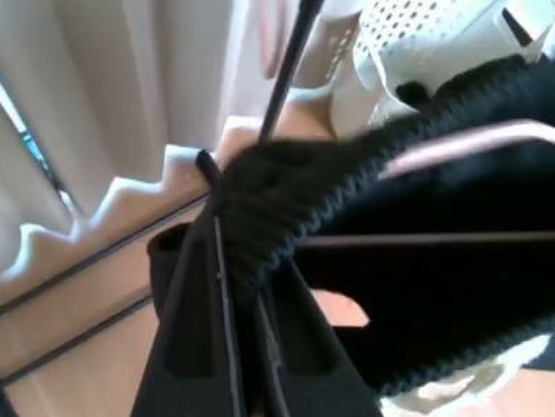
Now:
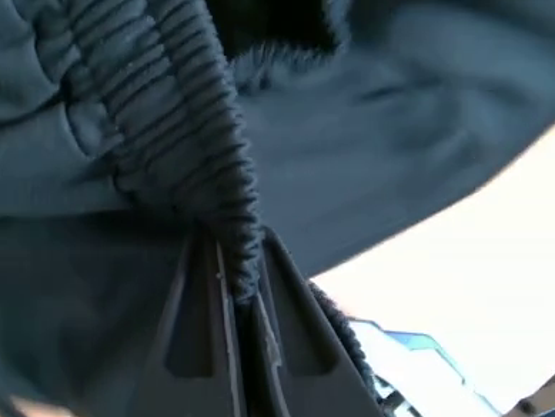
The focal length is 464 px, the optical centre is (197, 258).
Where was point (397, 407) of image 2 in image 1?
out of view
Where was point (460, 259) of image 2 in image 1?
[512, 393]
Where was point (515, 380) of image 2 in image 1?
out of view
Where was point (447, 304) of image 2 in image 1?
out of view
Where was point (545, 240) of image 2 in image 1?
out of view
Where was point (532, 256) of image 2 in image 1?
out of view
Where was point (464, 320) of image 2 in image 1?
out of view
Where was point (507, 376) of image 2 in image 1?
out of view
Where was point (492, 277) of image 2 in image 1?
out of view
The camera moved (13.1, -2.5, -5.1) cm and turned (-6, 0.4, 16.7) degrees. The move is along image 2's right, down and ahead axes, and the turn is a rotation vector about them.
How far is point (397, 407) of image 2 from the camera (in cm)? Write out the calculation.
In image 1: out of view, so can't triangulate
Estimated depth ~ 99.1 cm
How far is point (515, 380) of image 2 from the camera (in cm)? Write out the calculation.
In image 1: out of view, so can't triangulate
Estimated depth ~ 115.9 cm
